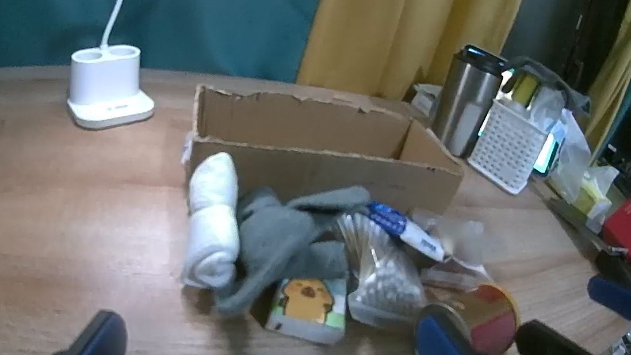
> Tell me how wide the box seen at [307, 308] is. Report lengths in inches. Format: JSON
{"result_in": 1.8}
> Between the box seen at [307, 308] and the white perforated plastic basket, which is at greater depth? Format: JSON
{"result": "white perforated plastic basket"}
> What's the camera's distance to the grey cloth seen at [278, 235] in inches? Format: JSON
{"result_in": 8.3}
